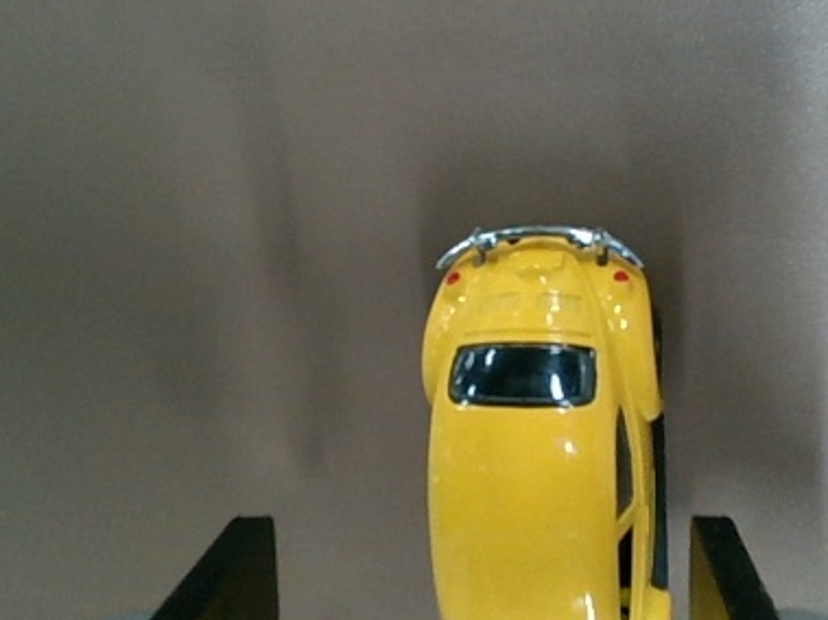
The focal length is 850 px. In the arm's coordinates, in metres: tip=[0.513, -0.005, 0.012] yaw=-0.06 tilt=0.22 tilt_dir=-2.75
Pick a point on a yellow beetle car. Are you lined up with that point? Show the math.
Yellow beetle car: at (540, 348)
Going straight down, the gripper lands at: (482, 545)
Offset right in the image ≈ 0.013 m
Offset up in the image ≈ 0.043 m
Image right, in the arm's axes = (cos(yaw), sin(yaw)) = (cos(-0.06), sin(-0.06)) = (0.998, -0.060)
Image up, in the arm's axes = (-sin(yaw), cos(yaw)) = (0.060, 0.998)
Move = offset right × image right + offset up × image up = 0.013 × (0.998, -0.060) + 0.043 × (0.060, 0.998) = (0.016, 0.042) m
New position = tip + move = (0.513, -0.005) + (0.016, 0.042) = (0.529, 0.037) m
Distance to move = √(0.016² + 0.042²) = 0.045 m
Lined up (within 0.02 m)? 0.045 ≥ 0.02, so no
